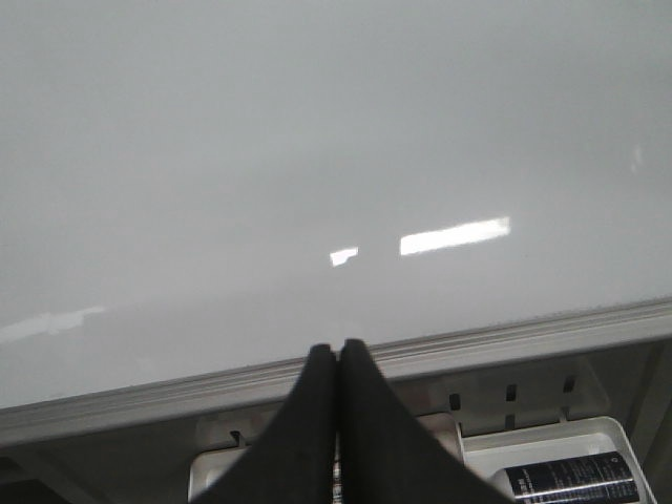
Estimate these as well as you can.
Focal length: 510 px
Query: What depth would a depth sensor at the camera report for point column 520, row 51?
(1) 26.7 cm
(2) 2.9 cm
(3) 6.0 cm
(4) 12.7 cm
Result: (1)
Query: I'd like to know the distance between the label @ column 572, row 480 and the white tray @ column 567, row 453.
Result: 2.1 cm.
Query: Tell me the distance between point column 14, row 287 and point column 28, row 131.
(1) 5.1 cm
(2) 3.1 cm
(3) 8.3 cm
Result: (3)
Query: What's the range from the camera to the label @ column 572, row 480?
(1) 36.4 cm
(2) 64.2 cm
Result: (1)
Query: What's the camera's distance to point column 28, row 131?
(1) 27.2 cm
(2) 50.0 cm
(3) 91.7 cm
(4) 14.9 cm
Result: (1)
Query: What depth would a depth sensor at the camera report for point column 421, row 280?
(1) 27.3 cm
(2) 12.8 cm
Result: (1)
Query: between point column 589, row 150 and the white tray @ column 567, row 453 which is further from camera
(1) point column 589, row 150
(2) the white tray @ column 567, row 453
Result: (2)
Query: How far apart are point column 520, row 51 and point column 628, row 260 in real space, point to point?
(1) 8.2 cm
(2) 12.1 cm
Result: (2)
